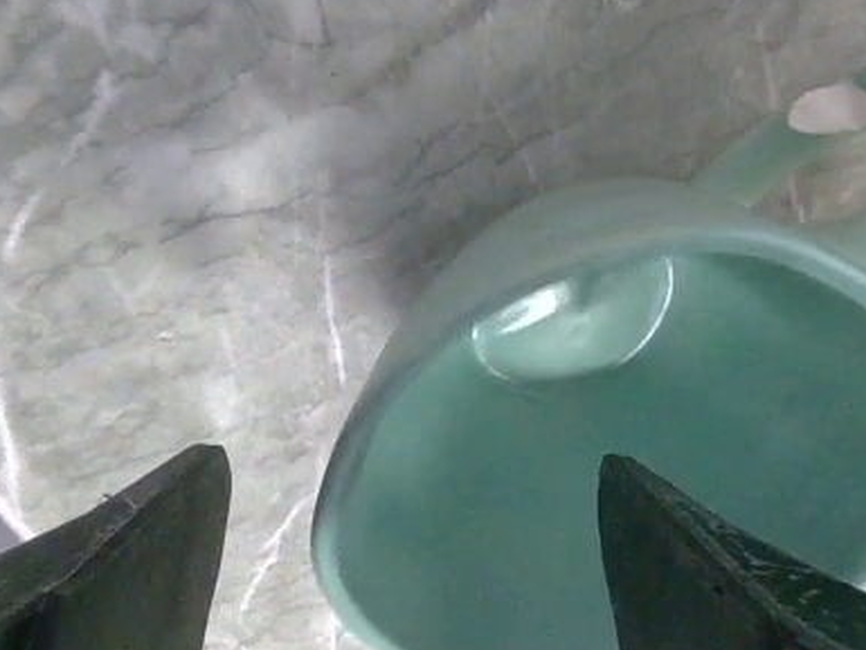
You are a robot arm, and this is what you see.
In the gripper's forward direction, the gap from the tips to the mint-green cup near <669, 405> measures 2.0 centimetres.
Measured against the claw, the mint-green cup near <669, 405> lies right.
